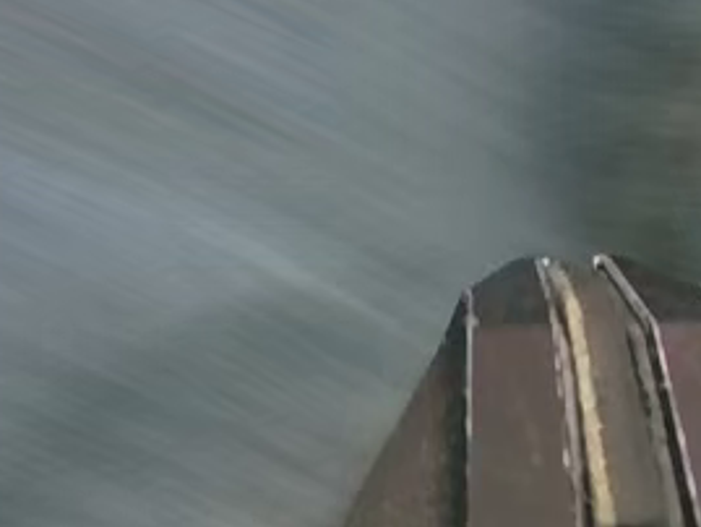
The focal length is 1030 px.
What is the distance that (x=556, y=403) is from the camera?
6.4cm

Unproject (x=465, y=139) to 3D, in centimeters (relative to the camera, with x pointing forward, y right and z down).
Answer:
(11.9, 1.3, -1.4)

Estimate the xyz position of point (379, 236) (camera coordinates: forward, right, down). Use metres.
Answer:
(0.110, 0.003, -0.003)

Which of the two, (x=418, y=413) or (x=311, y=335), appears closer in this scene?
(x=418, y=413)

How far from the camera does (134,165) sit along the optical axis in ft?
0.36

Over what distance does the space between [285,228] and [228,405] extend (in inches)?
0.85

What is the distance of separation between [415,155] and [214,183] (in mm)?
23

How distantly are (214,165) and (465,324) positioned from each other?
47 mm

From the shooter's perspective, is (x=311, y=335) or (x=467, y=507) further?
(x=311, y=335)

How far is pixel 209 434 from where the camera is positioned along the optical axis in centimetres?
9.7

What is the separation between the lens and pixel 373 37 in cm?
12.6

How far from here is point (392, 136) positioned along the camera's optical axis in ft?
0.39

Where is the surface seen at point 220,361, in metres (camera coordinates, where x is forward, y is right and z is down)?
(0.097, -0.012, 0.009)

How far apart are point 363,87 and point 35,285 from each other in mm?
42

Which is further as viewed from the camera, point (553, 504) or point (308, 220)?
point (308, 220)

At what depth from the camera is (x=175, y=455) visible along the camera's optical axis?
0.10m

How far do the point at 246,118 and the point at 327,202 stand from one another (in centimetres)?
1.3

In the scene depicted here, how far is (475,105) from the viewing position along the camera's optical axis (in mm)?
122

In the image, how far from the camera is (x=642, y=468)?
62mm

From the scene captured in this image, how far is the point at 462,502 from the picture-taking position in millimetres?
61
